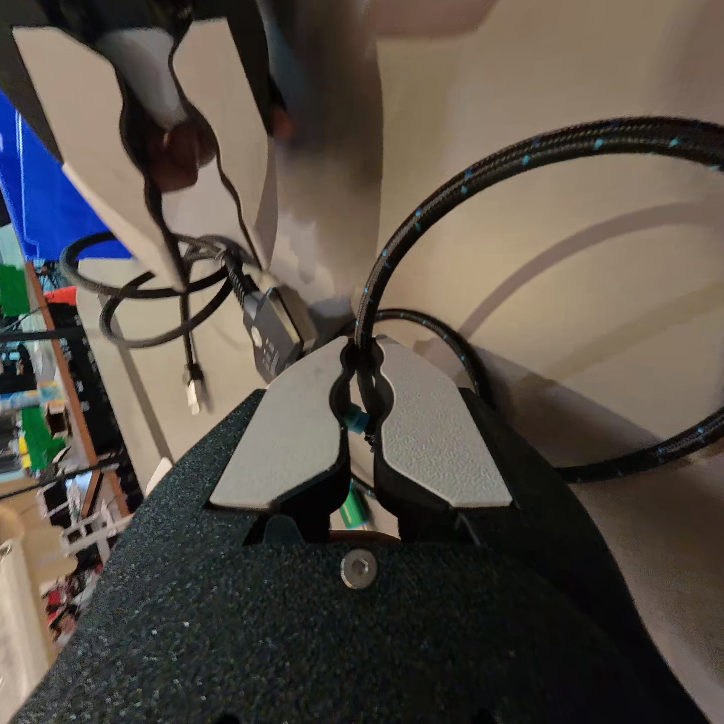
Which one is more distant from the lens: point <336, 183> or point <327, 488>?
point <336, 183>
Range to point <551, 312> in inches? A rough figure will do. Leave out the unit.
5
Is point <292, 297> nearer to the camera than point <552, 427>, or the other way round?
point <552, 427>
